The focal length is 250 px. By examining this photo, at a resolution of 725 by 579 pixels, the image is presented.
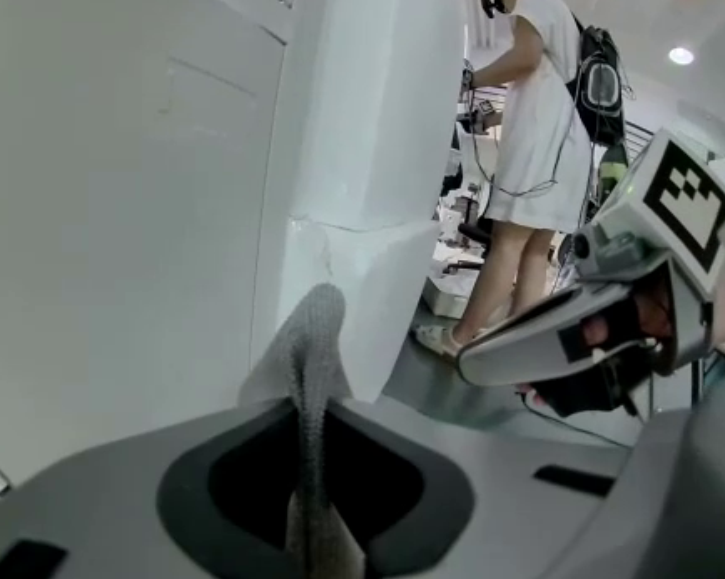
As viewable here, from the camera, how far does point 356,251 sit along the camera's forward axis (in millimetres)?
191

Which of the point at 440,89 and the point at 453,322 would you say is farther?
the point at 453,322

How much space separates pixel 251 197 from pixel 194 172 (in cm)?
5.0

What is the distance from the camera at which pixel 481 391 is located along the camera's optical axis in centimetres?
89.2

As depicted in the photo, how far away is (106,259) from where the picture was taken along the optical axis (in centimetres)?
7.4

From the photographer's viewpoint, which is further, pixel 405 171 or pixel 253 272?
pixel 405 171

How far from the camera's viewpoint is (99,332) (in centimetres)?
7.8

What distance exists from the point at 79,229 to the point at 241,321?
137mm

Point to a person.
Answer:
(537, 134)

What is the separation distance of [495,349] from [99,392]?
0.714ft

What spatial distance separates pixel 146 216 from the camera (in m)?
0.09

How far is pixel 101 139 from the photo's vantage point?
0.06m

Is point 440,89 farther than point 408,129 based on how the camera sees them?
Yes

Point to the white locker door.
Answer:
(69, 186)

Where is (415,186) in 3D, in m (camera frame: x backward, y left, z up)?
(-0.367, -0.083, 0.154)

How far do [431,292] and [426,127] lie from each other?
1.15m

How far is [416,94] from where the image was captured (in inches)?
9.87

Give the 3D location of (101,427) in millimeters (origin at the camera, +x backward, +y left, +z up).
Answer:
(-83, 140, -82)

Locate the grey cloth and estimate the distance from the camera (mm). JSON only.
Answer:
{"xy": [309, 354], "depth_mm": 101}

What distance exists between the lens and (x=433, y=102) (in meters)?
0.33
